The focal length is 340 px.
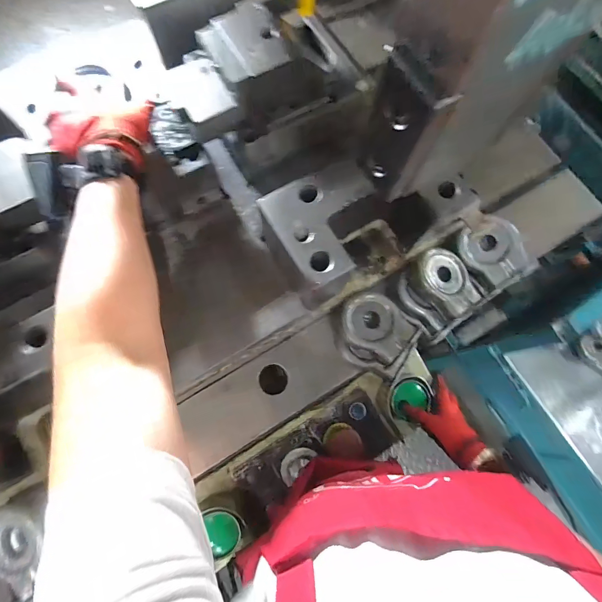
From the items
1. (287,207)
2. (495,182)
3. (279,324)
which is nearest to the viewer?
(287,207)

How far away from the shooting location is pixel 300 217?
0.414 meters

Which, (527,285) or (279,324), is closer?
(279,324)

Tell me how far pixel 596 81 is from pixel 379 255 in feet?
4.625

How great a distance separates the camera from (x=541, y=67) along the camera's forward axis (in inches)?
8.51

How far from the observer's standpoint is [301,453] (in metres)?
0.569

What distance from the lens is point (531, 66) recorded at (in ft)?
0.674

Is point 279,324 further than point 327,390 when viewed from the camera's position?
No

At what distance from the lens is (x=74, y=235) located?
28.5 cm

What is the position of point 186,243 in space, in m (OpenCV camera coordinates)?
(-0.166, -0.083, 0.499)

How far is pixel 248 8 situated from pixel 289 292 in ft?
1.200

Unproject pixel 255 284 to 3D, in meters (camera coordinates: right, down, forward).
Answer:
(-0.066, -0.025, 0.504)

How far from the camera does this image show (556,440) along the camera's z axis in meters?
0.812

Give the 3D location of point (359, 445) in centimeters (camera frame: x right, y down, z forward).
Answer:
(9.5, 23.6, 56.4)

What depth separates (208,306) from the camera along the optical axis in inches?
19.67

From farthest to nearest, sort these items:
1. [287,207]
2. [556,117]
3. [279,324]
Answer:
[556,117] > [279,324] > [287,207]

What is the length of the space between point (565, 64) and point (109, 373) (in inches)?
75.10

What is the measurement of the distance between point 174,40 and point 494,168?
65.0 cm

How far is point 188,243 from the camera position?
1.642 feet

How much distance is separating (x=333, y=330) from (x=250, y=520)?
0.325 meters

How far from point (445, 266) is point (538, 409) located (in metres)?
0.500

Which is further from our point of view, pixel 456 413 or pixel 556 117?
pixel 556 117

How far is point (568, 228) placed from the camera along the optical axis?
767 mm
